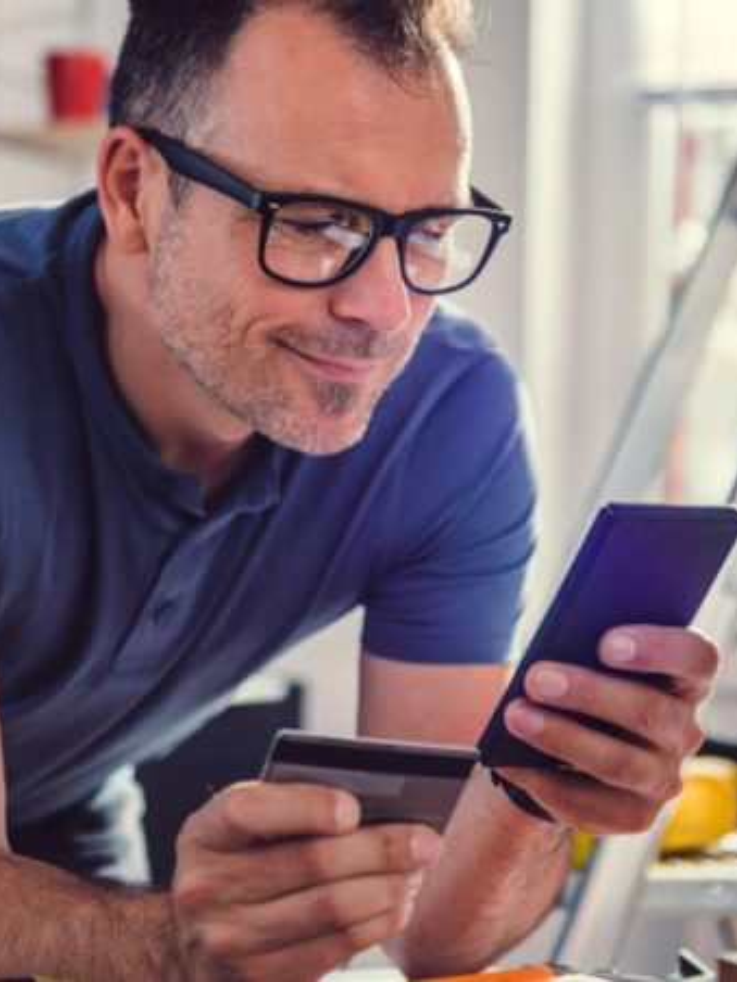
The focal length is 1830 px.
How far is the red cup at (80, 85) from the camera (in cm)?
270.5
